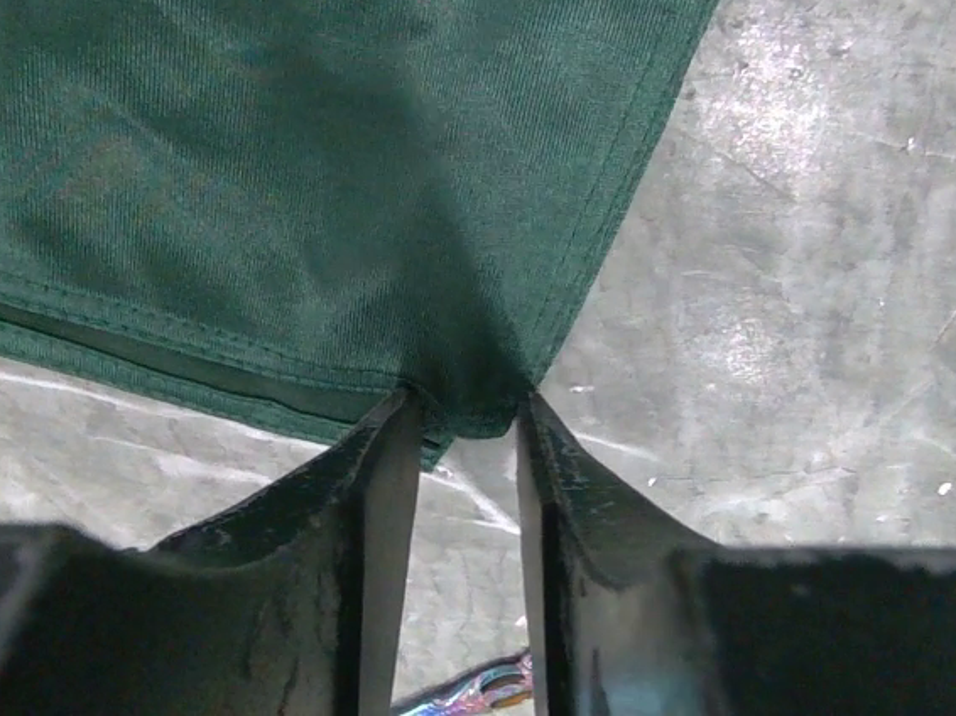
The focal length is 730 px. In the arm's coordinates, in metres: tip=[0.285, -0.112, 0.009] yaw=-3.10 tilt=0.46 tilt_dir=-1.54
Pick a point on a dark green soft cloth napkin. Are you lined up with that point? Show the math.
Dark green soft cloth napkin: pixel (217, 151)
Spot straight below the gripper: (466, 399)
Offset right in the picture ≈ -0.044 m
Offset up in the picture ≈ 0.051 m
Picture right, in the arm's axes = (cos(yaw), sin(yaw)) = (cos(-3.10), sin(-3.10)) = (-0.999, -0.042)
Picture up, in the arm's axes = (-sin(yaw), cos(yaw)) = (0.042, -0.999)
Move = offset right × picture right + offset up × picture up = -0.044 × (-0.999, -0.042) + 0.051 × (0.042, -0.999) = (0.046, -0.049) m
New position = tip + move = (0.285, -0.112) + (0.046, -0.049) = (0.331, -0.161) m
Length of the move = √(0.046² + (-0.049)²) = 0.067 m
Lined up (within 0.02 m)? 0.067 ≥ 0.02, so no
